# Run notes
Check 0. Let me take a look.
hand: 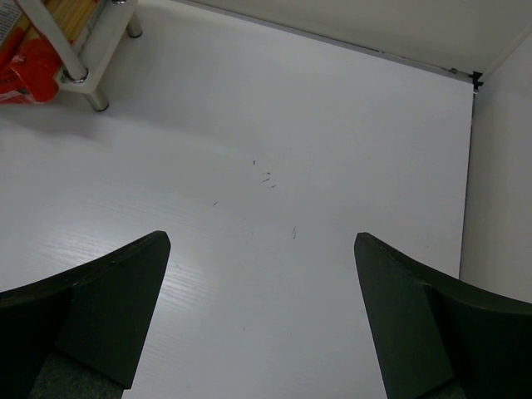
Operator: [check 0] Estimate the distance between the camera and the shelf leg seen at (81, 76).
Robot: about 17.3 inches
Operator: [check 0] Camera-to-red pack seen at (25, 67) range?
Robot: about 15.4 inches
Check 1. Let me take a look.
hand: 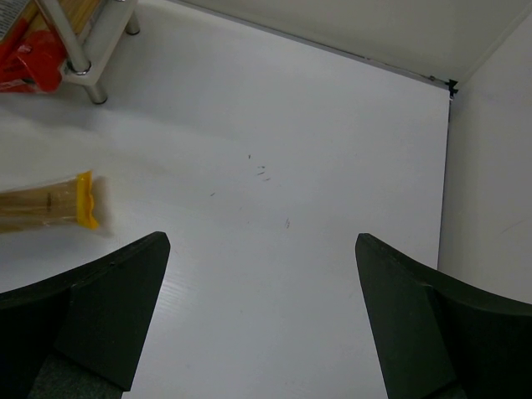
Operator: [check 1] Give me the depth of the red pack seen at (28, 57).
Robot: about 16.2 inches
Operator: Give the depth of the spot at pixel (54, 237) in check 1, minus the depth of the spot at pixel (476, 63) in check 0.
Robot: -5.6 inches
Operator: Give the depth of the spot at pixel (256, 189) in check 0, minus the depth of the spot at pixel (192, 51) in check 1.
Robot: -4.7 inches
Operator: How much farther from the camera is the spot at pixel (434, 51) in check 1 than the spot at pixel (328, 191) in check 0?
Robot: 4.7 inches
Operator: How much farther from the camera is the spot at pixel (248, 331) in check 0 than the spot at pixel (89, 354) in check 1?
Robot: 12.3 inches
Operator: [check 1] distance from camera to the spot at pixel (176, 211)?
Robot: about 18.8 inches
